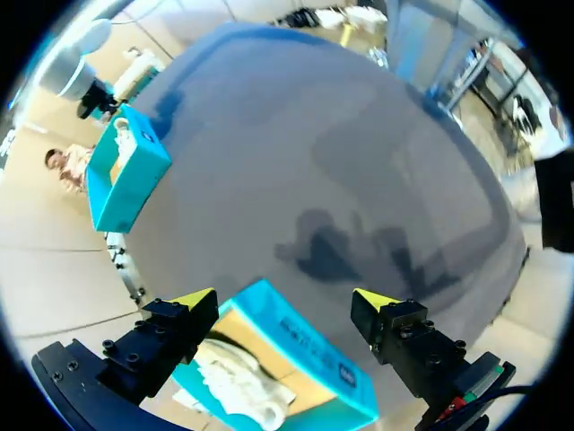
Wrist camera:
> Less than 7.7 inches between the lens and pixel [221, 107]? Answer yes or no.
No.
> Compute the depth of pixel [344, 232] in camera coordinates. Tell me briefly.
That's 13.8 inches.
> please estimate depth for pixel [319, 171]
Tell me briefly.
I'd estimate 14.7 inches.
> Compute the depth of pixel [445, 189] in camera coordinates. Tell me briefly.
Roughly 12.2 inches.
> Work out how far pixel [246, 195] is from pixel [344, 232]. Tell me briefly.
approx 8.6 inches
